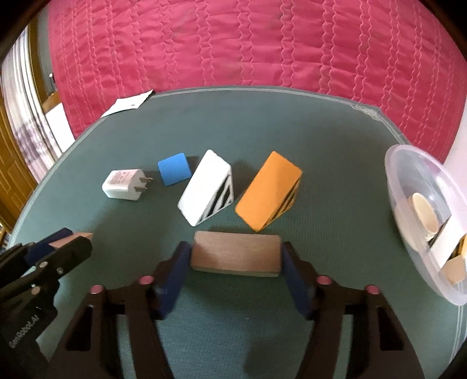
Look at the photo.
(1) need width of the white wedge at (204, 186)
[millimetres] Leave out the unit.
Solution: 40
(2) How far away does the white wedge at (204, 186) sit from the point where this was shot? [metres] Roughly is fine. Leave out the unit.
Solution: 0.14
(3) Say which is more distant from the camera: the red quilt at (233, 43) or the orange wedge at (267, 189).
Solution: red quilt
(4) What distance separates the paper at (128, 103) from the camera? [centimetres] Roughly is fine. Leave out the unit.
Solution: 39
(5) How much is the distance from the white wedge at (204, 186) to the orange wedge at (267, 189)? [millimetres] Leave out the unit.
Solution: 48
